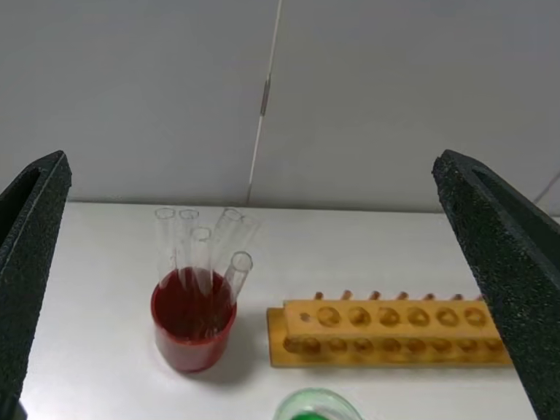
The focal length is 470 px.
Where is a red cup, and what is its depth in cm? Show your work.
Pixel: (195, 316)
Opposite edges: (193, 273), (193, 372)
Size in pixels = 372 - 273 = 99 px
Physical size ≈ 10.0 cm
Distance from the camera = focal length · physical size / size in pixels = 470 · 10.0 / 99 = 47.5 cm
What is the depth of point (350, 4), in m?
0.45
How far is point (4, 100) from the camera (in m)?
0.52
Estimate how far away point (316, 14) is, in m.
0.46
